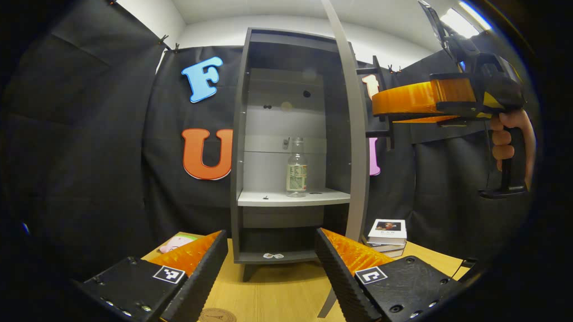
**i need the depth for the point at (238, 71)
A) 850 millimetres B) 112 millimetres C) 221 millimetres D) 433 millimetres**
A

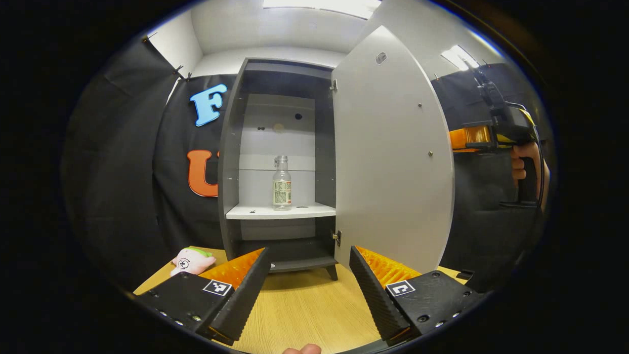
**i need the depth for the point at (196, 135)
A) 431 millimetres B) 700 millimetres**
B

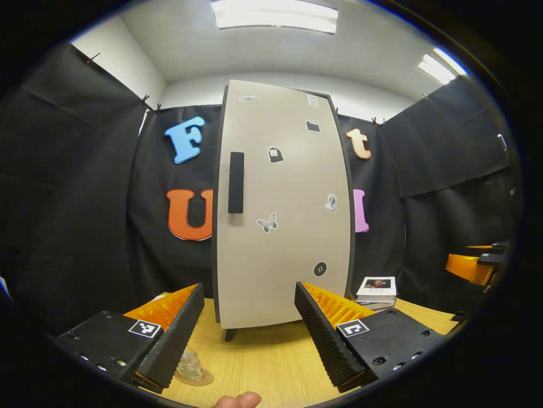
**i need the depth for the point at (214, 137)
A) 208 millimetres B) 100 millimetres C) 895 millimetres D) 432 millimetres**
C

